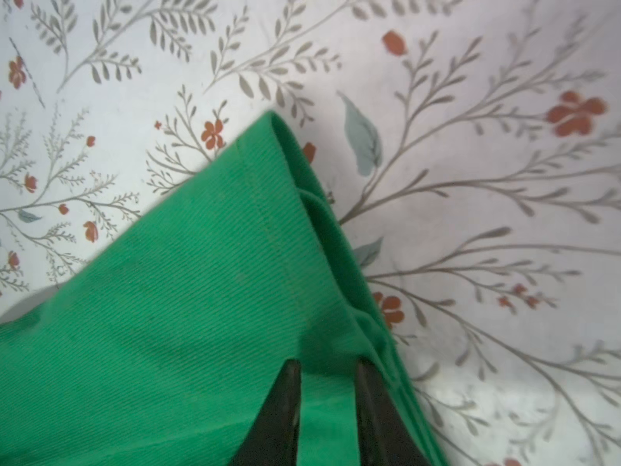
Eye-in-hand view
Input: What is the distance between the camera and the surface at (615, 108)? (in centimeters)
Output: 7.4 cm.
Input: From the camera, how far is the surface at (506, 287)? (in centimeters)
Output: 9.0 cm.
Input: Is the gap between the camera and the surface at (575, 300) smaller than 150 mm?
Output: Yes.
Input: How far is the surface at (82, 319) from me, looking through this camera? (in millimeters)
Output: 143 mm.
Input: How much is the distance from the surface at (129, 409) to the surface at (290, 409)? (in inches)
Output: 4.6 in.
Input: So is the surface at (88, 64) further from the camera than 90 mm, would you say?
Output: Yes.
